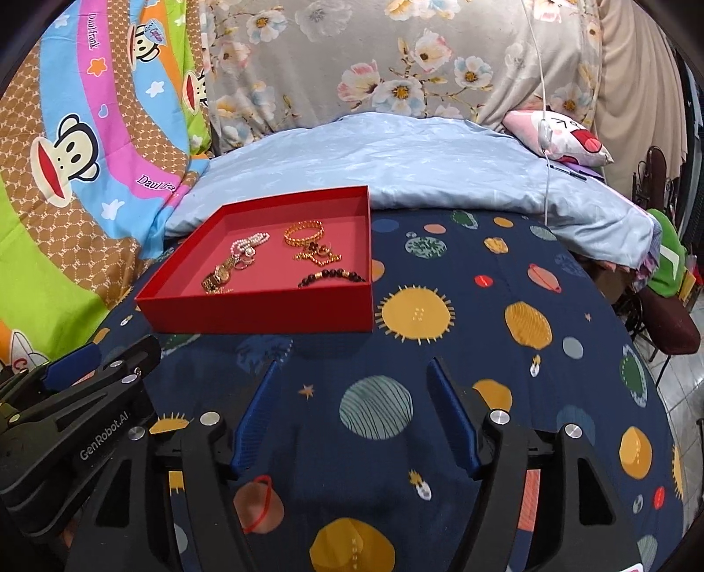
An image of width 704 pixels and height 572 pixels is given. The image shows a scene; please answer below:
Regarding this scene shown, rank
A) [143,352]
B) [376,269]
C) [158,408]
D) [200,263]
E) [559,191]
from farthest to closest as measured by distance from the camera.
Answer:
[559,191] > [200,263] > [376,269] > [158,408] > [143,352]

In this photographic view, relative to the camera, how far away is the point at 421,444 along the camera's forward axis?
14.9 cm

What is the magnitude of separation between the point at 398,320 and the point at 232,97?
119.3cm

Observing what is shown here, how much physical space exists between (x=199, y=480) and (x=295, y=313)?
167 mm

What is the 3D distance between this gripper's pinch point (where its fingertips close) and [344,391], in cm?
6.4

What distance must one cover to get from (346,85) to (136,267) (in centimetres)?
99.9

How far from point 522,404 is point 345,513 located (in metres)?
0.138

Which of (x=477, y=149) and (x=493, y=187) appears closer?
(x=493, y=187)

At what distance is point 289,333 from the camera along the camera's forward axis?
0.227 meters

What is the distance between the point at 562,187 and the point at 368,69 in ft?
2.771

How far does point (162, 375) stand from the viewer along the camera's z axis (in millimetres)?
199

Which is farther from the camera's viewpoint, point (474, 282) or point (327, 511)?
point (474, 282)

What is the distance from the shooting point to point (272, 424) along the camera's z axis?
167mm

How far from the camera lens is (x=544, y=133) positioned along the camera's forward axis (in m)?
0.327

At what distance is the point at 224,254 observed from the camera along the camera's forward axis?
1.170 ft

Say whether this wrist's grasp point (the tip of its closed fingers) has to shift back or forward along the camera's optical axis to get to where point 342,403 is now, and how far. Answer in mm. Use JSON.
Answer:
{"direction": "forward", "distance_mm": 48}

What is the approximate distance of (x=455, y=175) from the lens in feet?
1.470

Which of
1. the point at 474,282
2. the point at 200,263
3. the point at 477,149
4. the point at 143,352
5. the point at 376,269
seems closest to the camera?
the point at 143,352

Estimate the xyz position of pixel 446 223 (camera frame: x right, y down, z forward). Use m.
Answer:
(0.135, -0.107, 0.372)

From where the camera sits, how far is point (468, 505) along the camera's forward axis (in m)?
0.112

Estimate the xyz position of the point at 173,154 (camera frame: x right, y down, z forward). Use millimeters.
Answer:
(-488, -385, 546)

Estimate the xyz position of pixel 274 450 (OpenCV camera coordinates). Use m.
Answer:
(-0.052, 0.100, 0.153)

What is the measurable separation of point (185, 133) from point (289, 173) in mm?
442

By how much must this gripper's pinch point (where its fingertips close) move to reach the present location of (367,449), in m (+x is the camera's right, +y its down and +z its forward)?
(0.007, 0.059, 0.021)

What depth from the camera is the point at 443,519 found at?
0.356ft

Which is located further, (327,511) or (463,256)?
(463,256)

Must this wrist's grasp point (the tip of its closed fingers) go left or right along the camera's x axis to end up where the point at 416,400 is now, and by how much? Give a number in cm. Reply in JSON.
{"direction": "right", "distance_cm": 4.2}
